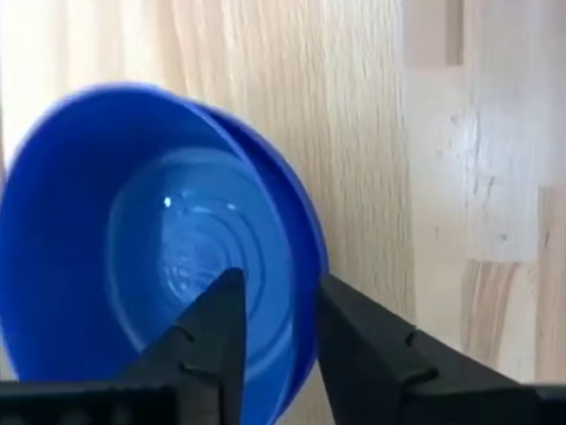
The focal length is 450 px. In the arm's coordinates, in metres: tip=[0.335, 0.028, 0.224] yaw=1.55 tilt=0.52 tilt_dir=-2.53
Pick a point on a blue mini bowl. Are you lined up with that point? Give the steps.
Blue mini bowl: pixel (136, 209)
Where the gripper would land: (357, 259)
Error right in the picture ≈ -0.070 m
Error up in the picture ≈ 0.025 m
Picture right, in the arm's axes = (cos(yaw), sin(yaw)) = (cos(1.55), sin(1.55)) = (0.021, 1.000)
Picture up, in the arm's axes = (-sin(yaw), cos(yaw)) = (-1.000, 0.021)
Move = error right * picture right + error up * picture up = -0.070 * (0.021, 1.000) + 0.025 * (-1.000, 0.021) = (-0.026, -0.069) m
Target = tip + move = (0.335, 0.028) + (-0.026, -0.069) = (0.309, -0.041) m
Distance to move = sqrt((-0.026)^2 + (-0.069)^2) = 0.074 m
Lined up (within 0.02 m)? 0.074 >= 0.02, so no
